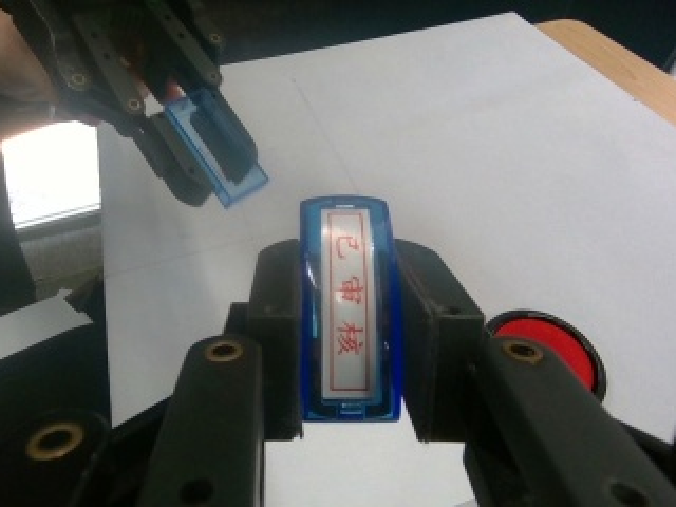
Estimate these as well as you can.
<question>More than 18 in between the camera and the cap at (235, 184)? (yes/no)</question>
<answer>no</answer>
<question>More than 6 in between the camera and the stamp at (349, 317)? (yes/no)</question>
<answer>no</answer>
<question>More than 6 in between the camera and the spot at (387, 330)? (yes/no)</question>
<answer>no</answer>
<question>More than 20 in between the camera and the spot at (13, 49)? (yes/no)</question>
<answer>no</answer>
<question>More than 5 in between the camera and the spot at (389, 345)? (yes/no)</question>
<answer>no</answer>
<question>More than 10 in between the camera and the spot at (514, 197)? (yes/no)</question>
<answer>yes</answer>
